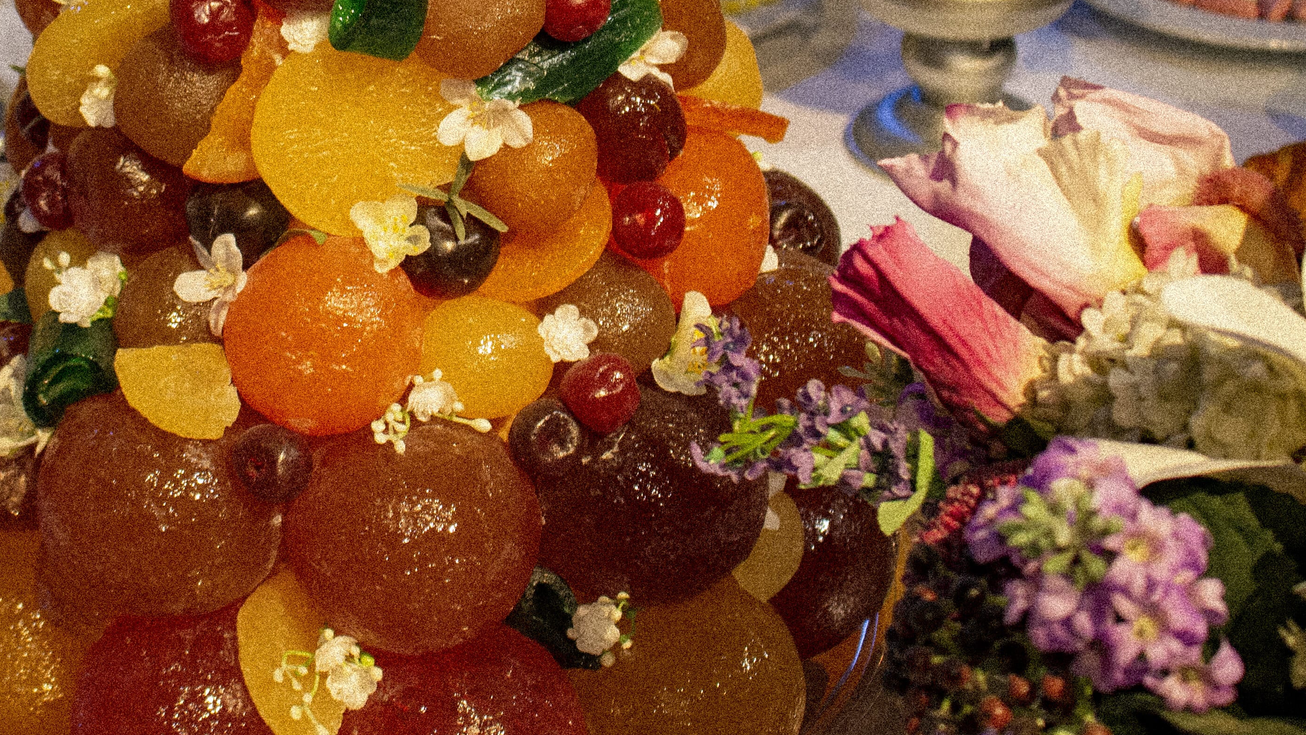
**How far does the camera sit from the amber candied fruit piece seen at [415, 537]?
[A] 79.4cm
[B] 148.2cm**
[A]

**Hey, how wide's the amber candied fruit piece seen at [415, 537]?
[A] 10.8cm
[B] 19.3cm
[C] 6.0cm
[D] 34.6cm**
[C]

